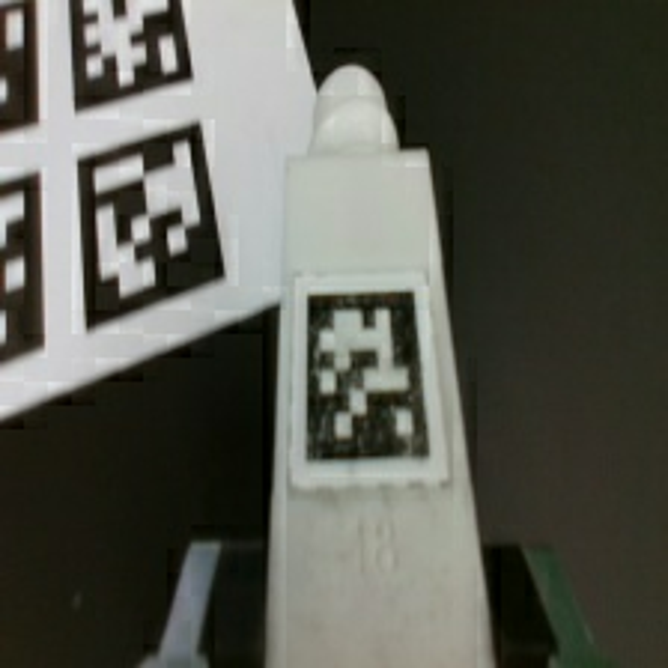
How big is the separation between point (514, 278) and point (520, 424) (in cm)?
3.6

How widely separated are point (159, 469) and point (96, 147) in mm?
83

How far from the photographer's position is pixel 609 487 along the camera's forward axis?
0.524 ft

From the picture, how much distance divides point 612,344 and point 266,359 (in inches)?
5.08

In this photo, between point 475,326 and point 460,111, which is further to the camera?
point 460,111

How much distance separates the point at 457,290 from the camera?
0.18 meters

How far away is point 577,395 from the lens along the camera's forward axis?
17.0 cm

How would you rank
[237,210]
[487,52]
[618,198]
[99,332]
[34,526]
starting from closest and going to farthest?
[34,526] → [99,332] → [237,210] → [618,198] → [487,52]

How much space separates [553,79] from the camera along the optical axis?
0.734 ft

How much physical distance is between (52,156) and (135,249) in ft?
0.14

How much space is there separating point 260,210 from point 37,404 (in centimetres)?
8.3

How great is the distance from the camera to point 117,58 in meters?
0.20

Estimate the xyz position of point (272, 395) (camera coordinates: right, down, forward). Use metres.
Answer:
(-0.022, 0.013, 0.159)

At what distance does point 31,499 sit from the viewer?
14.1cm

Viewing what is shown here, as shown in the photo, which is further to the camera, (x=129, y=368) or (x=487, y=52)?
(x=487, y=52)

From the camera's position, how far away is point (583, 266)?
18.9 cm

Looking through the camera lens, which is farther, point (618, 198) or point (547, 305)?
point (618, 198)

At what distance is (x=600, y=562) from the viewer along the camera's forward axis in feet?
0.50

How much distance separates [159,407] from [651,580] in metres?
0.16

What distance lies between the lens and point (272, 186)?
186 mm

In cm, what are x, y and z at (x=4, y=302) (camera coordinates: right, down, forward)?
(-11.3, -0.5, 16.0)

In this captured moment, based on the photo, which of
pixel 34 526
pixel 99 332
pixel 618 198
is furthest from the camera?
pixel 618 198

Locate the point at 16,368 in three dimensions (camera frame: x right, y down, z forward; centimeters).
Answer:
(-10.5, 0.7, 15.3)
